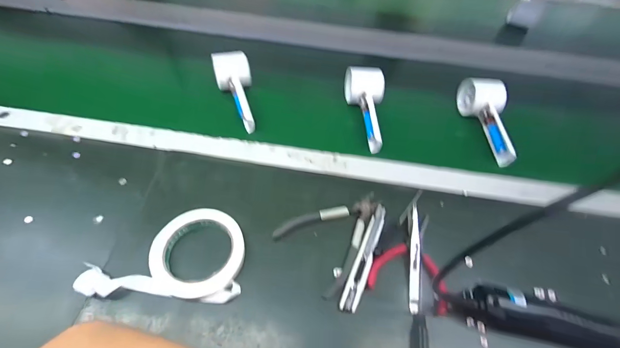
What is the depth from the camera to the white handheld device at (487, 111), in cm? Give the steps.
Edges: (487, 78), (500, 167)
True span across the line of sight ≈ 15.6 cm
Span in the image = √((500 - 487)² + (167 - 78)²) = 90 px
Focal length ≈ 300 px
Depth = focal length · true span / span in the image = 300 · 15.6 / 90 = 52.0 cm
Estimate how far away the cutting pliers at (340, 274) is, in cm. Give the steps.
Edges: (371, 193), (325, 298)
True span across the line of sight ≈ 14.9 cm
Span in the image = √((371 - 325)² + (298 - 193)²) = 115 px
Depth = focal length · true span / span in the image = 300 · 14.9 / 115 = 38.9 cm
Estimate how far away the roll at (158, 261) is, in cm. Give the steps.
Edges: (73, 282), (241, 291)
True span across the line of sight ≈ 20.2 cm
Span in the image = √((241 - 73)² + (291 - 282)²) = 168 px
Depth = focal length · true span / span in the image = 300 · 20.2 / 168 = 36.1 cm
